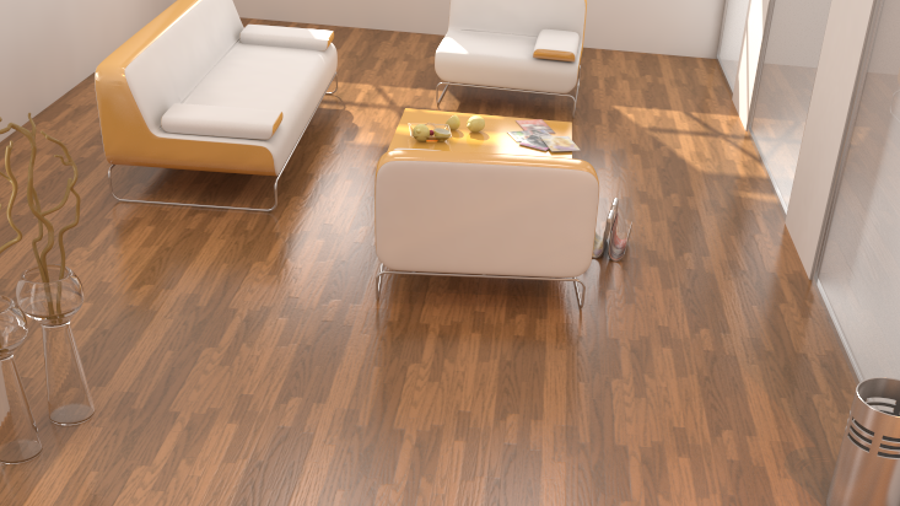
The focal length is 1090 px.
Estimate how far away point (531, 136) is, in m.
6.253
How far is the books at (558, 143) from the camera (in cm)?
615.7
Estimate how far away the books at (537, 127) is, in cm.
639.9
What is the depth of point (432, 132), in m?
6.047
